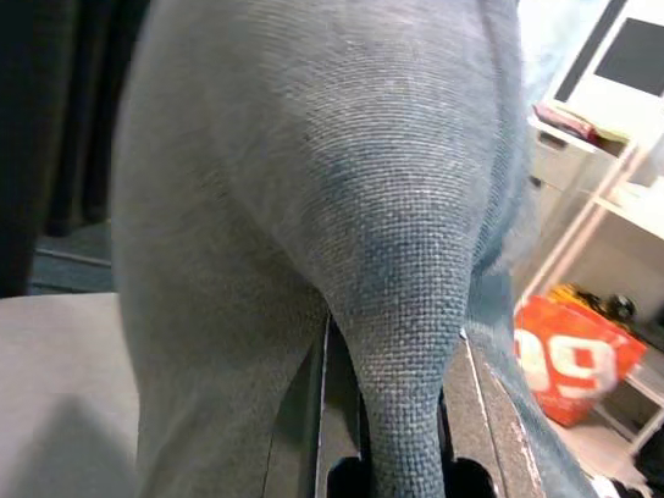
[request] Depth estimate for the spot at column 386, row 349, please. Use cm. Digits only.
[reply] 7.0
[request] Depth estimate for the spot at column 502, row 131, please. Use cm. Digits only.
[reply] 9.1
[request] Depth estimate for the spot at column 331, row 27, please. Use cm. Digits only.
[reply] 9.0
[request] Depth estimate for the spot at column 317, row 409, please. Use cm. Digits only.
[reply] 6.9
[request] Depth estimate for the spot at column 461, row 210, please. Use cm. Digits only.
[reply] 7.5
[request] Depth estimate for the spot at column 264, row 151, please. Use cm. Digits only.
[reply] 9.3
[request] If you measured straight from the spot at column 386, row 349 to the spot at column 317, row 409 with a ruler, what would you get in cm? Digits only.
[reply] 1.3
